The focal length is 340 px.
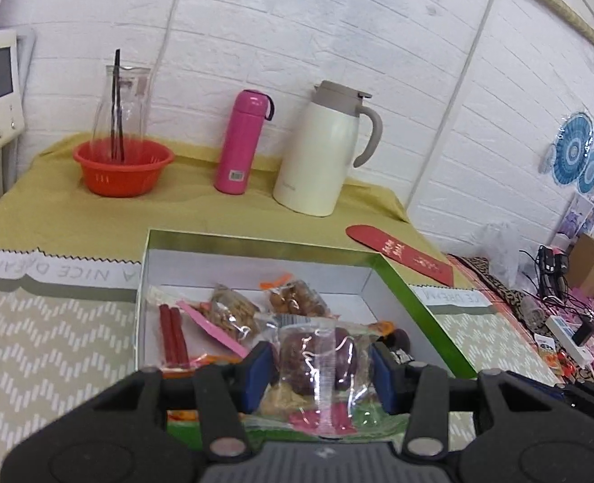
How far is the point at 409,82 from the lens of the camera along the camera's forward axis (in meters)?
0.678

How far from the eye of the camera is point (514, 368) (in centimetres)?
38.1

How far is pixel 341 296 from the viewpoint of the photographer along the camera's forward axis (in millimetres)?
421

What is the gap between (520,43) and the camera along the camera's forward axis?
0.660 m

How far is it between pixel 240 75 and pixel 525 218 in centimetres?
105.9

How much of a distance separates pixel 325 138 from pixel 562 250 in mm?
1326

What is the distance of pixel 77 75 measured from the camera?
48.5cm

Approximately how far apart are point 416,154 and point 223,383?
2.649ft

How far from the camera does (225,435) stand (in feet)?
0.200

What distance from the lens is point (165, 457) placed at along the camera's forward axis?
0.051 meters

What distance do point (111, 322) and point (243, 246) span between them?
15.5 cm

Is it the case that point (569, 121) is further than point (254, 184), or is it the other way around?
point (569, 121)

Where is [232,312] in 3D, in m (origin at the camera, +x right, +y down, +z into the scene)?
(-0.057, 0.062, 0.289)

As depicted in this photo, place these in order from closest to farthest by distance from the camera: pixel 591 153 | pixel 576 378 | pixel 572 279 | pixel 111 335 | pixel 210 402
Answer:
1. pixel 210 402
2. pixel 111 335
3. pixel 576 378
4. pixel 591 153
5. pixel 572 279

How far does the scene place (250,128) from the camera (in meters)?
0.580

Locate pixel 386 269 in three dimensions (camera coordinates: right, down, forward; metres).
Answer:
(0.109, 0.033, 0.396)

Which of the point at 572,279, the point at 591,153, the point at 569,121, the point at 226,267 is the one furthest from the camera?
the point at 572,279

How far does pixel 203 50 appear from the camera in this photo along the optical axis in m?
0.544

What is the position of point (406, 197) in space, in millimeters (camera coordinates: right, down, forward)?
(283, -118, 841)

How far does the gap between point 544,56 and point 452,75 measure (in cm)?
39.0

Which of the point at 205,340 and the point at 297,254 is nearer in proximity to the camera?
the point at 205,340

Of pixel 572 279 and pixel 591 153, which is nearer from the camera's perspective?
pixel 591 153

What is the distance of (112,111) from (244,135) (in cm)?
24.0
